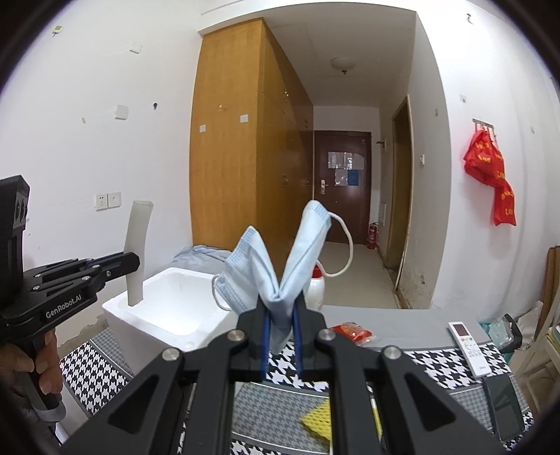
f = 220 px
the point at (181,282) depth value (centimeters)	35.8
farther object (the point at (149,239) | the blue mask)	point at (149,239)
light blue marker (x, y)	no light blue marker visible
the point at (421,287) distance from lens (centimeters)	135.1
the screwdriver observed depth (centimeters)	no screwdriver visible
